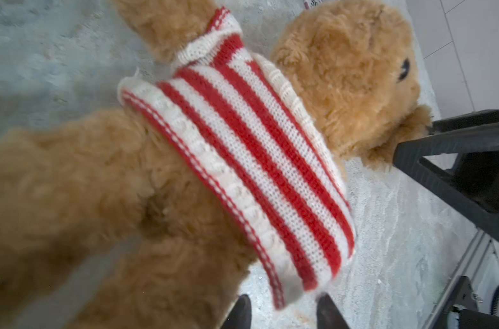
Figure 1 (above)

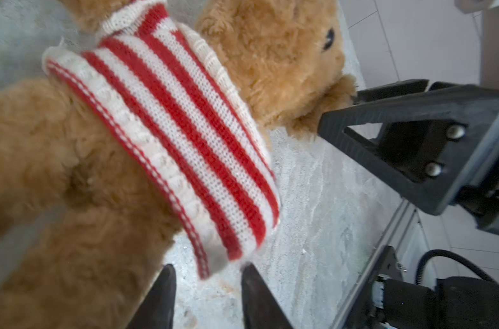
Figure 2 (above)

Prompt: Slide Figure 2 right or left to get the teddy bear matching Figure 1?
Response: Right.

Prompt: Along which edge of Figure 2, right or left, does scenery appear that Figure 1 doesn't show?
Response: Right.

